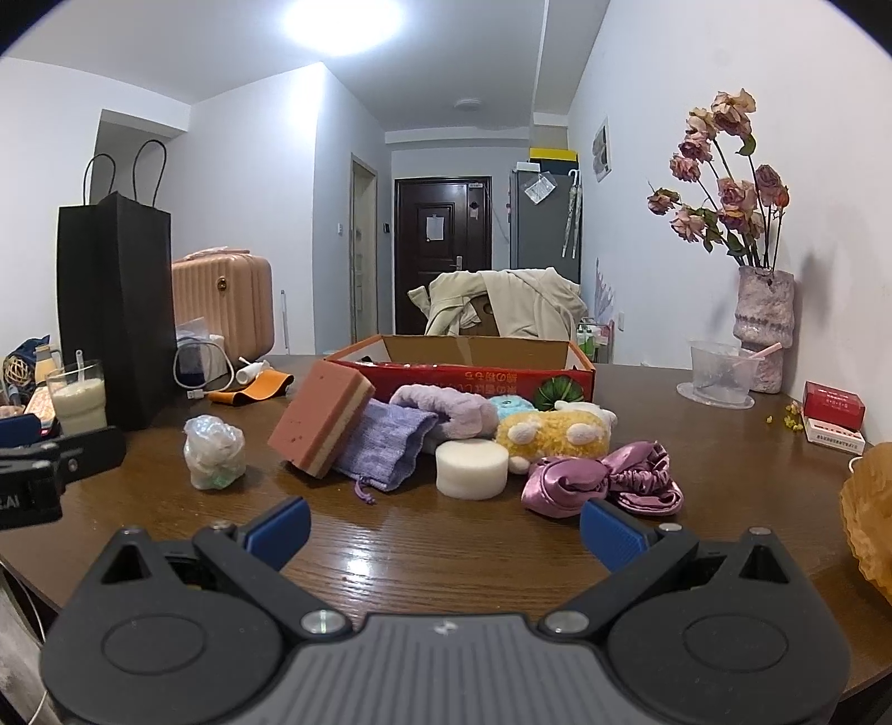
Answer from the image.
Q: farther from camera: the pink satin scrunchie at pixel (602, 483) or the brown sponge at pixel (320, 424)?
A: the brown sponge
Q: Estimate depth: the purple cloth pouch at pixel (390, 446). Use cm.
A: 34.1 cm
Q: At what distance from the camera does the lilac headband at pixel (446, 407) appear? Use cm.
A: 35.8 cm
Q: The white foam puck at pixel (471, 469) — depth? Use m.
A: 0.316 m
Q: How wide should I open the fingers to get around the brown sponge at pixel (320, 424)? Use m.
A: 0.098 m
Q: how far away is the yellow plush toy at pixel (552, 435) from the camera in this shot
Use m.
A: 0.341 m
